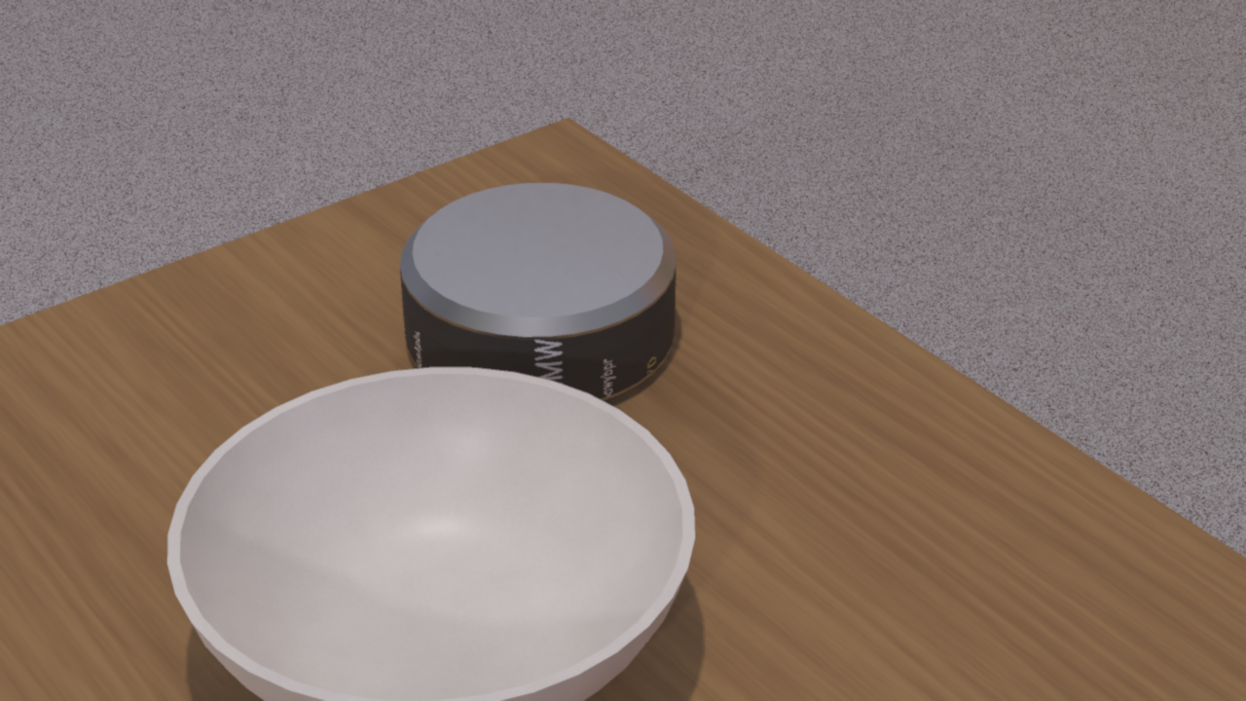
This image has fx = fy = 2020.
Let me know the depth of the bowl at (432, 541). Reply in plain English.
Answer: From the lens, the bowl at (432, 541) is about 55.4 centimetres away.
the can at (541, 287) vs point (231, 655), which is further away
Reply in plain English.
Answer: In terms of distance to the camera, between the can at (541, 287) and point (231, 655) the larger belongs to the can at (541, 287).
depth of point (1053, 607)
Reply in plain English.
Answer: In this image, the depth of point (1053, 607) is roughly 54.1 centimetres.
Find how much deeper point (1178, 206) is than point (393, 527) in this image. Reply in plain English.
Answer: Point (1178, 206) is farther from the camera than point (393, 527) by 133.8 centimetres.
